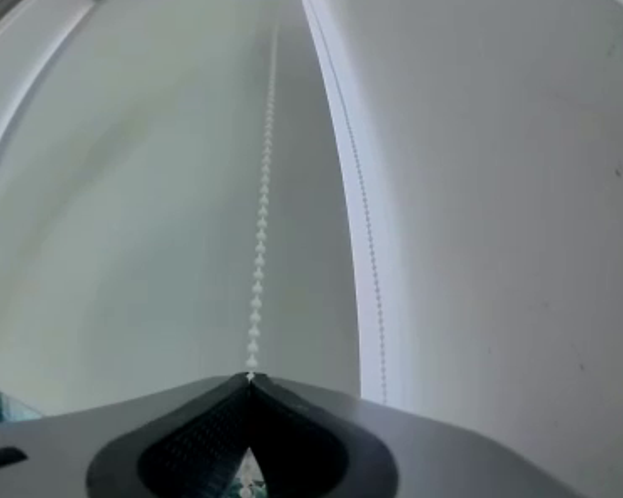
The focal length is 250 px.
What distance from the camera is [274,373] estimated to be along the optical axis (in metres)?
0.194

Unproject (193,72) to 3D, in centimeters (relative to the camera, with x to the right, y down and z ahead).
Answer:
(-16.4, -26.8, 30.5)

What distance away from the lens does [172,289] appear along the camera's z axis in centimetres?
20.4

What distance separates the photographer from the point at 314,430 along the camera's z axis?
0.222 ft

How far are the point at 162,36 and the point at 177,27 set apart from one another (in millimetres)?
36

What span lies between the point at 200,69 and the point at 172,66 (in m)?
0.062

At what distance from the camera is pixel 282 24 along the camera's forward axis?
1.120 ft

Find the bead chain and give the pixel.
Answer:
(261,237)

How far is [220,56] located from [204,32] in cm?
10.6

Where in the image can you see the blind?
(121, 186)

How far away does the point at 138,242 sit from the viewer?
0.211 meters

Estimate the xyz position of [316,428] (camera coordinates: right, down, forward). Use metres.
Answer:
(0.003, 0.053, 0.067)

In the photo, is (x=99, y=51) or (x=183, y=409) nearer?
(x=183, y=409)

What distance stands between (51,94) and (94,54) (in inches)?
5.37

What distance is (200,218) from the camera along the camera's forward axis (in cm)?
23.2

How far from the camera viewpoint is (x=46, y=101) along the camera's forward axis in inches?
12.24

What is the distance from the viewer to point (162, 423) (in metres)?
0.056
